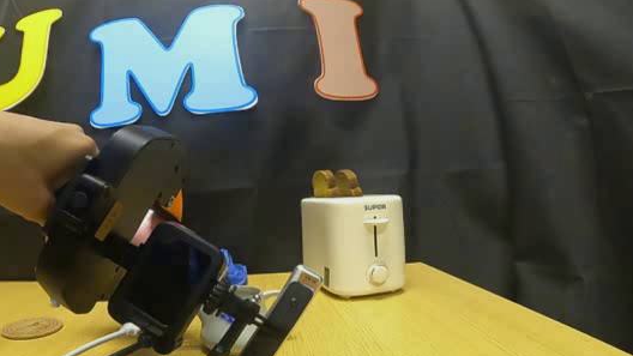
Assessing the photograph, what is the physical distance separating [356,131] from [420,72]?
0.25m

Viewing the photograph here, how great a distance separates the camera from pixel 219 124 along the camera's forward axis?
29.72 inches

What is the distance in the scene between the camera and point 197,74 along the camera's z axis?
0.76 m

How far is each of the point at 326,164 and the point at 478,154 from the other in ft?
1.14

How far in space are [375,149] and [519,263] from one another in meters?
0.42

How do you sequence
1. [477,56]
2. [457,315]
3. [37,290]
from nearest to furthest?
[457,315] < [37,290] < [477,56]

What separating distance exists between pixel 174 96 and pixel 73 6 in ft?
1.36

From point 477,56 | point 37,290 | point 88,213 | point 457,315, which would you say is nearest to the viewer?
point 88,213

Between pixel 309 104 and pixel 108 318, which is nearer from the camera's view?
pixel 108 318

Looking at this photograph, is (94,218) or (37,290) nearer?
(94,218)

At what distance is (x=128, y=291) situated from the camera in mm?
182

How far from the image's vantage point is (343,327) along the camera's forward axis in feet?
1.39

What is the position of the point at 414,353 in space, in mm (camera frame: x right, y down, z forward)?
(108, 186, 336)

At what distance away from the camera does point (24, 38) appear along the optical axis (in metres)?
0.67

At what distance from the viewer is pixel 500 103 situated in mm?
798

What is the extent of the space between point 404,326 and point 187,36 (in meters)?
0.76

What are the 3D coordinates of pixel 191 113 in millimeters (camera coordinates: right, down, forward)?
(-246, -156, 744)

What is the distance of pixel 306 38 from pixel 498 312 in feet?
2.34

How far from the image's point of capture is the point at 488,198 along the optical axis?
2.574 feet

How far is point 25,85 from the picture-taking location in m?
0.65

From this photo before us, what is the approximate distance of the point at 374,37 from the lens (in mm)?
870

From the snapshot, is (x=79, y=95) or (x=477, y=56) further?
(x=477, y=56)

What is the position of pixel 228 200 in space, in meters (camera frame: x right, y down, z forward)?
(-0.174, 0.050, 0.745)
